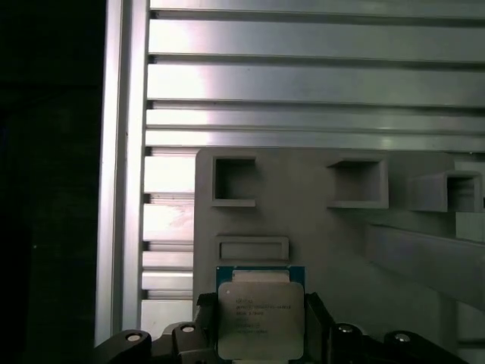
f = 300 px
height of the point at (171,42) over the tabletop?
0.0 cm
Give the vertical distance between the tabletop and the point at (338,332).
13.8 cm
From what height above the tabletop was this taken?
25.3 cm
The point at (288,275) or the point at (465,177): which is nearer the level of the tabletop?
the point at (465,177)
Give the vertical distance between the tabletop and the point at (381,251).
2.8 cm
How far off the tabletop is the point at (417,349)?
15.5 cm
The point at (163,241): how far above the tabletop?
0.0 cm
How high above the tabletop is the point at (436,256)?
9.1 cm
